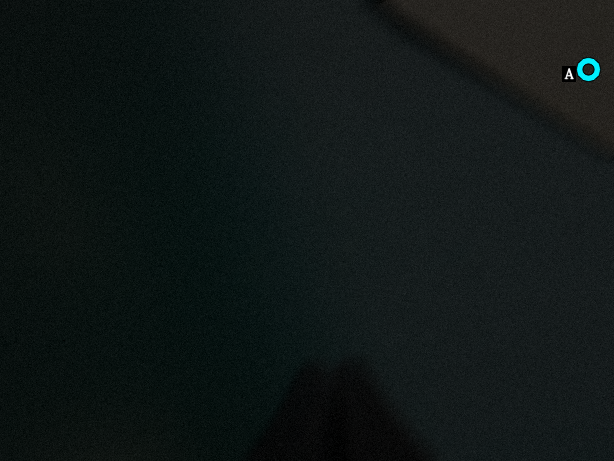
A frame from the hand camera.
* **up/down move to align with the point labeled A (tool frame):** 5.6 centimetres up
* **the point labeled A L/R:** right
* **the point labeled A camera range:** 26.0 centimetres
